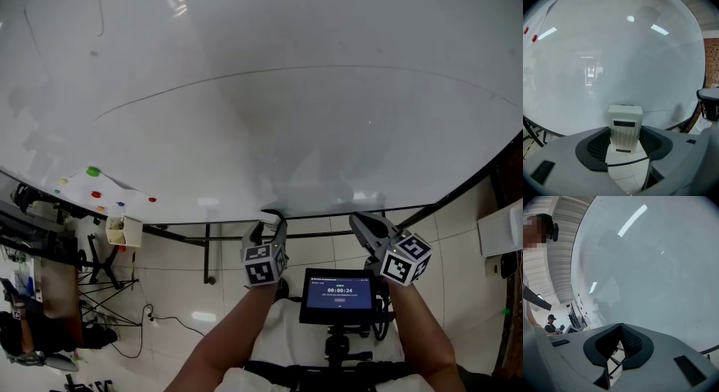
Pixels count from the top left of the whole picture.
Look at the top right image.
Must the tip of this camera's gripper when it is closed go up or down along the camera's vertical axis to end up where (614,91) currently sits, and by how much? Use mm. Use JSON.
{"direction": "up", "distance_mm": 66}

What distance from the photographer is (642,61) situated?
0.099m

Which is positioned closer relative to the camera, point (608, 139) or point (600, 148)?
point (600, 148)

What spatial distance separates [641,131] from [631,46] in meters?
0.163

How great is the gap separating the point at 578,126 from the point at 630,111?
140mm

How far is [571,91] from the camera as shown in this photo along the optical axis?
0.318 feet

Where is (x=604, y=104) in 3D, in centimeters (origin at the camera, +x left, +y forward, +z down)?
(3.4, 11.7, 1.5)

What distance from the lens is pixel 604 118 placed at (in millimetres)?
126

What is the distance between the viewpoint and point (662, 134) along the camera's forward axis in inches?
2.42

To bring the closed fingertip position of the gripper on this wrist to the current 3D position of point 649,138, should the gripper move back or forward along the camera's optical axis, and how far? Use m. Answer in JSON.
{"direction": "back", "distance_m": 0.037}

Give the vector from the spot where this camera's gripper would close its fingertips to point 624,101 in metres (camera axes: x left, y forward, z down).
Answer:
(0.007, 0.010, -0.045)

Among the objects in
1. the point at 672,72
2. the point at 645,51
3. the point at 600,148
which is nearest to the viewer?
the point at 600,148

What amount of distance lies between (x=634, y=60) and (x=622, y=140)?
0.158 m

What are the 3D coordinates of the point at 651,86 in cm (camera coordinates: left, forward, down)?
(-7.0, 11.9, -2.6)

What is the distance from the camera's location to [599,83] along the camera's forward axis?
0.102 metres

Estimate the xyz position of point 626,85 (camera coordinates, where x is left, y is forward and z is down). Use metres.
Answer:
(-0.011, 0.110, -0.025)

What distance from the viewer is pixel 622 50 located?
0.285 feet

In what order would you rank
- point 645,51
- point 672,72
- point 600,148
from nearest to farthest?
1. point 600,148
2. point 645,51
3. point 672,72

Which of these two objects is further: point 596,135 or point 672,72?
point 672,72

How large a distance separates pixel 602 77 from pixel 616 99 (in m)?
0.048

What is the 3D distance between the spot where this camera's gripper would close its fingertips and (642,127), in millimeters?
29

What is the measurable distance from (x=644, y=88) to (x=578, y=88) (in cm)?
13.5

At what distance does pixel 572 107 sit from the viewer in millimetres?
108

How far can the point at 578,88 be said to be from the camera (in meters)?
0.098

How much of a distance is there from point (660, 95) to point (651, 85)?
41mm

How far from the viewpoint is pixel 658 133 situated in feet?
0.215

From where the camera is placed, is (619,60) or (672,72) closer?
(619,60)
